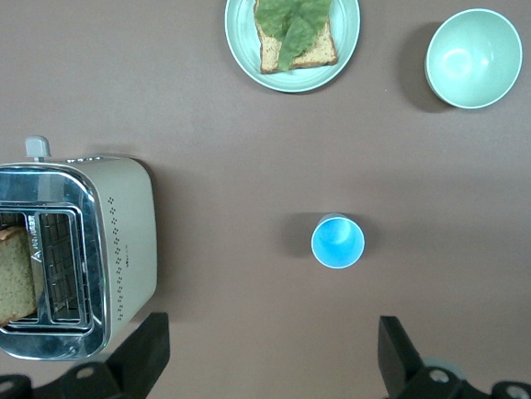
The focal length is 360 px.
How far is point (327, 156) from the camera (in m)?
0.581
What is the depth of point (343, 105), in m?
0.567
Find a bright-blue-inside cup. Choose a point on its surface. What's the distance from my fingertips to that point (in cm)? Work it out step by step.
Where the fingertips would meet: at (274, 335), depth ≈ 16.4 cm
Bright-blue-inside cup: at (337, 242), depth ≈ 59.0 cm
Ahead = object depth - fingertip depth = 59.0 - 16.4 = 42.6 cm
Right of the fingertips ≈ 7.8 cm
Down from the fingertips ≈ 0.6 cm
Distance = √(ahead² + right² + down²) = √(42.6² + 7.8² + 0.6²) = 43.3 cm
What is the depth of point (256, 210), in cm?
59.7
